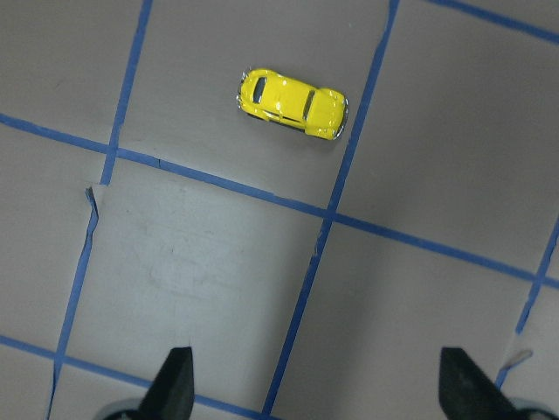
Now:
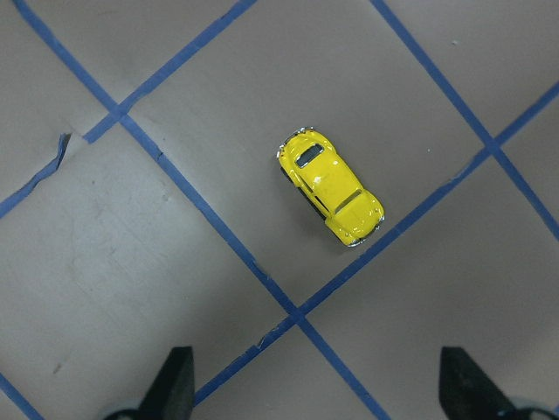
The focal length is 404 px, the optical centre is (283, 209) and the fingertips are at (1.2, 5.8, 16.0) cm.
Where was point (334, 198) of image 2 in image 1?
[296, 109]
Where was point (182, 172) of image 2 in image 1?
[182, 164]
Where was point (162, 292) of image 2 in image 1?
[225, 258]
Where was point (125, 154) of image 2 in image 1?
[135, 177]
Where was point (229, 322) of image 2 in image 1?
[284, 250]
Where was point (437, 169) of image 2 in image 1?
[365, 35]
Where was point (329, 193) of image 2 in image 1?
[291, 108]
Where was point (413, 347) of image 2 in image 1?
[434, 185]
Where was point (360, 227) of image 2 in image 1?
[332, 118]
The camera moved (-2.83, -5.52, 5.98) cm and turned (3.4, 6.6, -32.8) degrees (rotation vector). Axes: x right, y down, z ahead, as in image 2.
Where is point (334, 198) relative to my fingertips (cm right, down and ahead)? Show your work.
Match in image 1: (296, 109)
Lens distortion: small
Without the rotation = (296, 109) rotated by (-3.4, -6.6, 32.8) degrees = (297, 143)
Disparity in y = 143 - 198 = -55 px
Pixels from centre = 143 - 209 = -66 px
Depth = (focal length · move down - pixels from centre · move ahead) / disparity = (404 · (-5.52) - (-66) · 5.98) / (-55) = (-2230.08 - (-394.68)) / (-55) = -1835.4 / (-55) = 33.4 cm
Right of the camera = (x - centre x) · depth / focal length = (334 - 283) · 33.4 / 404 = 4.2 cm
Down from the camera = (y - centre y) · depth / focal length = (198 - 209) · 33.4 / 404 = -0.9 cm
From the fingertips = (right, down, depth) - fingertips = (4.2, -0.9, 33.4) - (1.2, 5.8, 16.0) = (3.0, -6.7, 17.4) cm
Between the fingers? no
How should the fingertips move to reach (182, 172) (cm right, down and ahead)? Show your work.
Match in image 1: (182, 164)
Lens distortion: small
Without the rotation = (182, 164) rotated by (-3.4, -6.6, 32.8) degrees = (170, 124)
Disparity in y = 124 - 172 = -48 px
Pixels from centre = 124 - 209 = -85 px
Depth = (focal length · move down - pixels from centre · move ahead) / disparity = (404 · (-5.52) - (-85) · 5.98) / (-48) = (-2230.08 - (-508.3)) / (-48) = -1721.78 / (-48) = 35.9 cm
Right of the camera = (x - centre x) · depth / focal length = (182 - 283) · 35.9 / 404 = -9.0 cm
Down from the camera = (y - centre y) · depth / focal length = (172 - 209) · 35.9 / 404 = -3.3 cm
From the fingertips = (right, down, depth) - fingertips = (-9.0, -3.3, 35.9) - (1.2, 5.8, 16.0) = (-10.2, -9.1, 19.9) cm
Between the fingers? no
